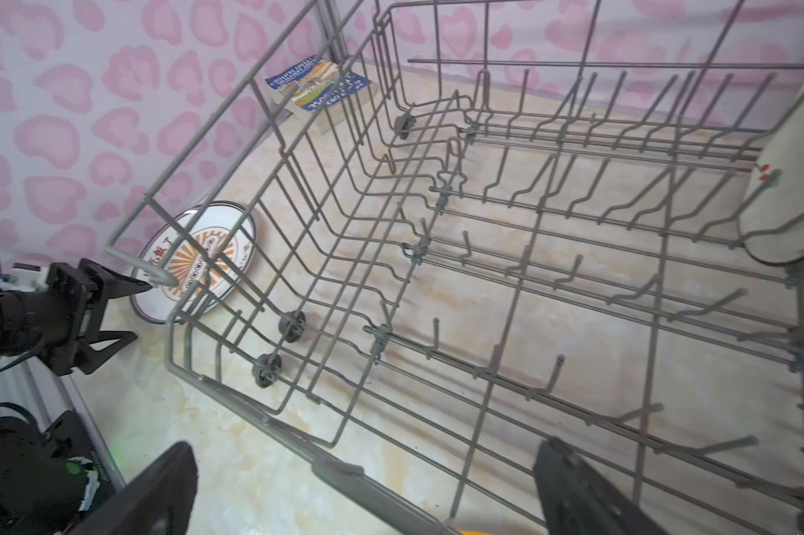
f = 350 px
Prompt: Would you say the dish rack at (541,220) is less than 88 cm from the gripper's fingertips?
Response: yes

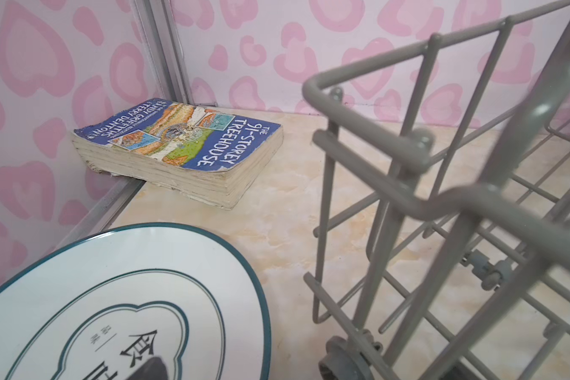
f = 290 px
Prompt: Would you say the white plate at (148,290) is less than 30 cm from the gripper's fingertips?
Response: yes

